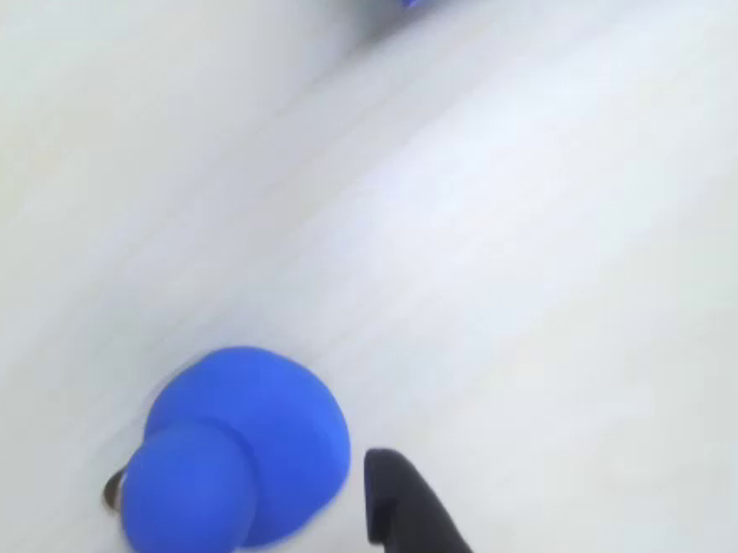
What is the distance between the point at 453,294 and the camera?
0.202m

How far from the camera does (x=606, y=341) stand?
0.205 m

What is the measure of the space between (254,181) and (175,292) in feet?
0.156

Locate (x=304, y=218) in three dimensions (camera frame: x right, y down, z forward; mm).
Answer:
(-22, -20, 200)

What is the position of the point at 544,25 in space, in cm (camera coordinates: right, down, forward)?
(6.0, -8.8, 22.4)

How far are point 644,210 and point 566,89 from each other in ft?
0.160

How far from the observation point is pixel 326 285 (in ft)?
0.647

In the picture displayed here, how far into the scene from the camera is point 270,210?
0.199 metres

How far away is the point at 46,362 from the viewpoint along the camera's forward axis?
7.09 inches

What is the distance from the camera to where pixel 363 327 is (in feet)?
0.643

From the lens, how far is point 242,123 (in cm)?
20.4

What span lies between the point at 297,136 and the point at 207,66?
43 mm

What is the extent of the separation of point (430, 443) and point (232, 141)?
4.81 inches

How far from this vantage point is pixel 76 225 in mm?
190

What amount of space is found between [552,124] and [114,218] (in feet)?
0.507

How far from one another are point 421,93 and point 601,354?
0.346 feet

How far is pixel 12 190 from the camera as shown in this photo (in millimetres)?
190

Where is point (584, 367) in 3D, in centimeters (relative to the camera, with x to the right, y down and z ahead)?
(6.7, 2.9, 20.2)
